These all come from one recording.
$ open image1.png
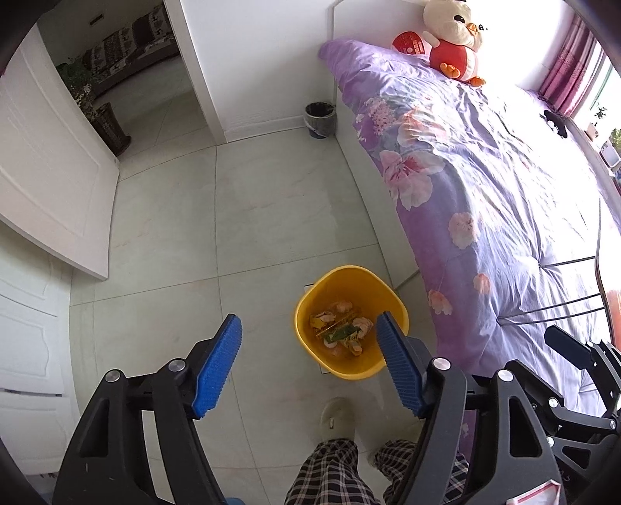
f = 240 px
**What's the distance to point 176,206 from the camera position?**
41.0 inches

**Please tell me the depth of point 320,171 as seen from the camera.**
43.1 inches

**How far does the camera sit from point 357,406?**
28.1 inches

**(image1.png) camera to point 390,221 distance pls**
31.2 inches

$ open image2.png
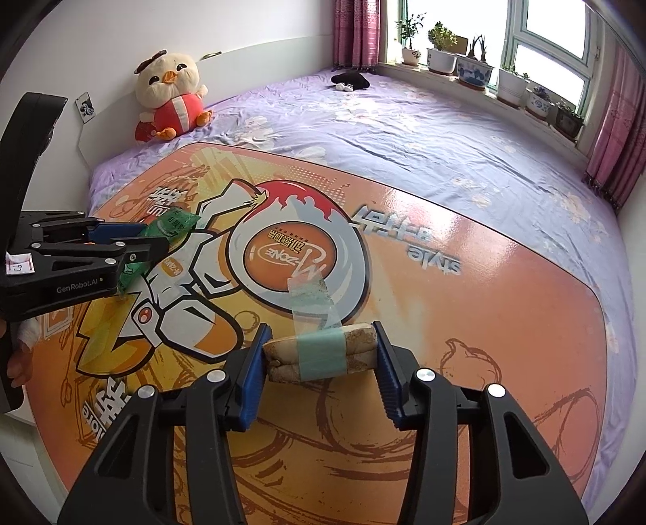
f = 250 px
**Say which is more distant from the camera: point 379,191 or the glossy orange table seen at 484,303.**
point 379,191

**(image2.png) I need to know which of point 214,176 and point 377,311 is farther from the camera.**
point 214,176

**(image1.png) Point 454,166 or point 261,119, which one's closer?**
point 454,166

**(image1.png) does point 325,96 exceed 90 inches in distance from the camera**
no

